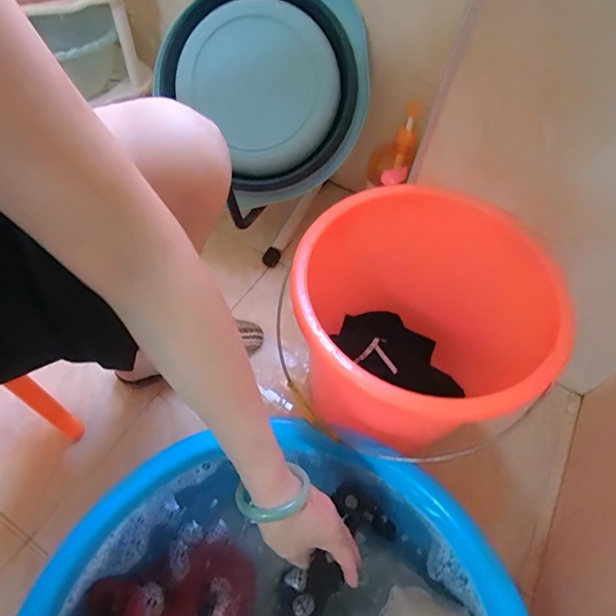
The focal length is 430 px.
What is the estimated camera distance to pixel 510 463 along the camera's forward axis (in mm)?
741

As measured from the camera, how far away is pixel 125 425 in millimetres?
673

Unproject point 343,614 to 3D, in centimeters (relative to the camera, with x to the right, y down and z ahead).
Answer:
(4.0, 34.6, 48.8)

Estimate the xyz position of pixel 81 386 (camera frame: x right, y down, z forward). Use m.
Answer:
(-0.366, 0.127, 0.693)

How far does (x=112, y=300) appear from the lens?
29.8 centimetres

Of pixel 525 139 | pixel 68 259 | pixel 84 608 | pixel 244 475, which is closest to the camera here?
pixel 68 259

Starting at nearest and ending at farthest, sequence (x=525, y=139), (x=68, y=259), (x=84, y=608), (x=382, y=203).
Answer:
(x=68, y=259)
(x=84, y=608)
(x=525, y=139)
(x=382, y=203)

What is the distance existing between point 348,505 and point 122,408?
0.39 meters

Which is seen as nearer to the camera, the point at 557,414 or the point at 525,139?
the point at 525,139

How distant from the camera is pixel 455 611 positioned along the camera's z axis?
0.45 metres

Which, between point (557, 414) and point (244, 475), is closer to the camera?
point (244, 475)

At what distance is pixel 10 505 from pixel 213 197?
54.6 centimetres

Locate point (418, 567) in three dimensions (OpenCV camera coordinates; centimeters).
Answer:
(12.3, 28.9, 48.3)

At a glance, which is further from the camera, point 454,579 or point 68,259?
point 454,579

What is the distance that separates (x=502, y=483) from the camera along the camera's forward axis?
0.73 meters

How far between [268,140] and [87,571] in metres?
0.65

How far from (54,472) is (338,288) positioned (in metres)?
0.51

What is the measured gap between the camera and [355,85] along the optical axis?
70.3 centimetres

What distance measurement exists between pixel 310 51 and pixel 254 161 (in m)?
0.20

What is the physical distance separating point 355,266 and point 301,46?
0.37 metres

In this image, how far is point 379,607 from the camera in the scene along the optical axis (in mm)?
450

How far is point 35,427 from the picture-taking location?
66.4cm

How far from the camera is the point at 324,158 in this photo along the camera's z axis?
0.75 metres
